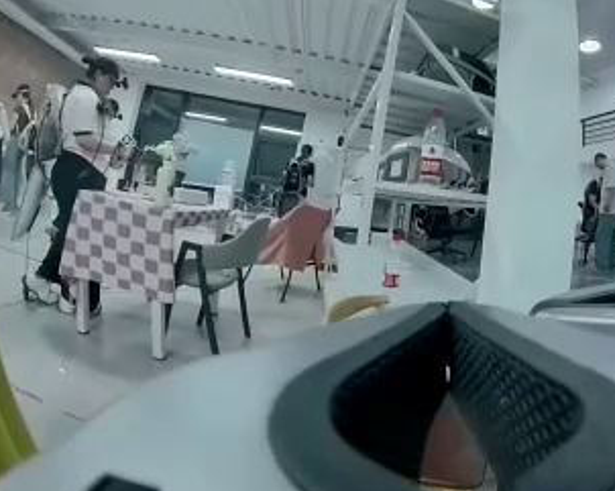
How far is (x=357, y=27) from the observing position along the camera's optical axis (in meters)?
2.90

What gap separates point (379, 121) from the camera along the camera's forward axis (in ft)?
3.19

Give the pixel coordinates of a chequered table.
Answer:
[149, 237]

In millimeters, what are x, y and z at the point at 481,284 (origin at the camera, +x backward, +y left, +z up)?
(-1016, -606, -170)

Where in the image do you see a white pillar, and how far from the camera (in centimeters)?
(534, 145), 75.3 centimeters

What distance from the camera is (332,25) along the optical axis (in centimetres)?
298.8

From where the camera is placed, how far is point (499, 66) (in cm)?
87.5

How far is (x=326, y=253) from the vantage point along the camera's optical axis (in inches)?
121.54

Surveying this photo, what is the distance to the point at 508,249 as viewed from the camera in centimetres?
85.0

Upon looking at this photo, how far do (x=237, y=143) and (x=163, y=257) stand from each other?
411.6 cm

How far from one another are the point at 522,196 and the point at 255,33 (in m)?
4.05

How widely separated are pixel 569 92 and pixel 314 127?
14.828 feet

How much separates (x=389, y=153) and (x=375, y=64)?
799 millimetres

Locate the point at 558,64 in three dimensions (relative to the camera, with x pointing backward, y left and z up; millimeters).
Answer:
(-682, -830, 606)

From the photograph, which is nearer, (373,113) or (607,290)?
(607,290)

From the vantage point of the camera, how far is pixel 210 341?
169.7cm

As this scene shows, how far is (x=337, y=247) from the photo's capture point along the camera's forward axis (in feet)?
6.68

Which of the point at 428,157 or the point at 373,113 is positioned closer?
the point at 428,157

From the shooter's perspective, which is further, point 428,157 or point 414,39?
point 414,39
